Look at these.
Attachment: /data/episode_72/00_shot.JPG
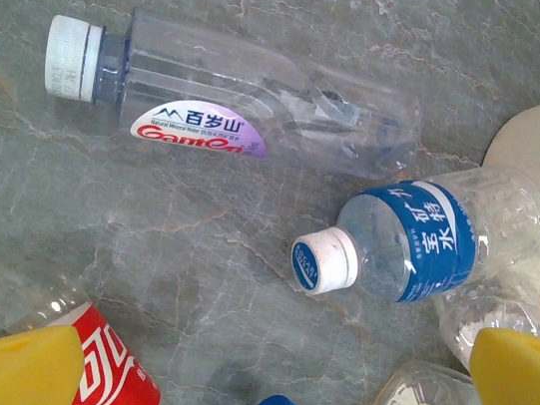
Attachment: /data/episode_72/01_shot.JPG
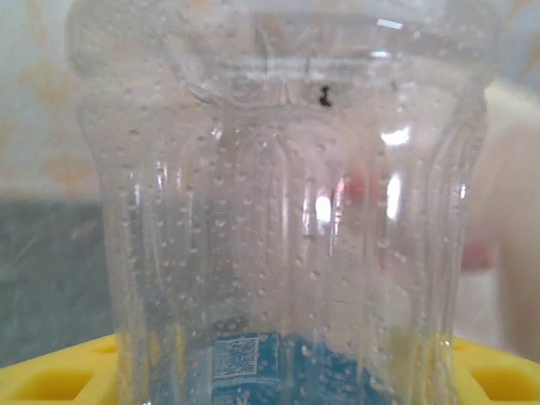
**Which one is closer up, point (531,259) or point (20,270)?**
point (531,259)

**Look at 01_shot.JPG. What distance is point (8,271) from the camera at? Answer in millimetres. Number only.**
434

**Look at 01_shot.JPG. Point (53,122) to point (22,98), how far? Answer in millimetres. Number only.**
39

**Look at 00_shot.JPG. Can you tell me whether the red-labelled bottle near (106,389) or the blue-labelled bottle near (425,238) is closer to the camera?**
red-labelled bottle

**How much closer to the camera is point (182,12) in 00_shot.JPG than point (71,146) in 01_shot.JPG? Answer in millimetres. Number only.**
264

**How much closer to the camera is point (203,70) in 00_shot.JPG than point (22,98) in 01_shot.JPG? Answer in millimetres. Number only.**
262

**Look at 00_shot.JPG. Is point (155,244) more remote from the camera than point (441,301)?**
No

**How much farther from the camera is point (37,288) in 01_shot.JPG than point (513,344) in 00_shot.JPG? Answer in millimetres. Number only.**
348

